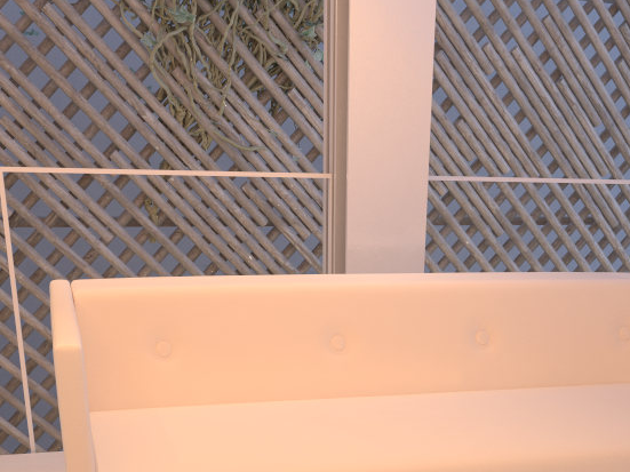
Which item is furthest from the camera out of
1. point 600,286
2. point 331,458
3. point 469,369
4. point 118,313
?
point 600,286

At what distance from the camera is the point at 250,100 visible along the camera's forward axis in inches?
130

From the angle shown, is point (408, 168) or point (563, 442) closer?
point (563, 442)

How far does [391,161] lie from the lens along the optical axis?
5.78 feet

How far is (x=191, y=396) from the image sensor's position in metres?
1.28

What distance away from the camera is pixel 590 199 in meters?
3.81

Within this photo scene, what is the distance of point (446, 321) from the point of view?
1396 mm

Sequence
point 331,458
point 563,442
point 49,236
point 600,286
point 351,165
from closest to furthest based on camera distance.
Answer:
point 331,458, point 563,442, point 600,286, point 351,165, point 49,236

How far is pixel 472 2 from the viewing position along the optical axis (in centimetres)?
356

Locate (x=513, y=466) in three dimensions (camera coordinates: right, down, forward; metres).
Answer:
(0.23, 0.25, 1.05)

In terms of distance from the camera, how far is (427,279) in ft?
4.71

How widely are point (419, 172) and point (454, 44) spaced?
1.87 m

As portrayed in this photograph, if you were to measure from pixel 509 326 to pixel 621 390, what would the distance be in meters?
0.19

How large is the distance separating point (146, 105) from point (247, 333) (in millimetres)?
2042

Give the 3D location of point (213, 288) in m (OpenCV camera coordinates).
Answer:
(-0.14, 0.07, 1.33)

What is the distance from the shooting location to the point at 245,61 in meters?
3.30

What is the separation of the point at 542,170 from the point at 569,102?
0.25 metres

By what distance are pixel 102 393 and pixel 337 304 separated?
35 cm

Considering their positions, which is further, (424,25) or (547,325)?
(424,25)

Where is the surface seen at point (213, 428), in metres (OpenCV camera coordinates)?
(-0.12, 0.22, 1.12)

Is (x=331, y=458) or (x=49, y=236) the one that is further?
(x=49, y=236)

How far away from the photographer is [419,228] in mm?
1785

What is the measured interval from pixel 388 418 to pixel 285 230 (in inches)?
87.7
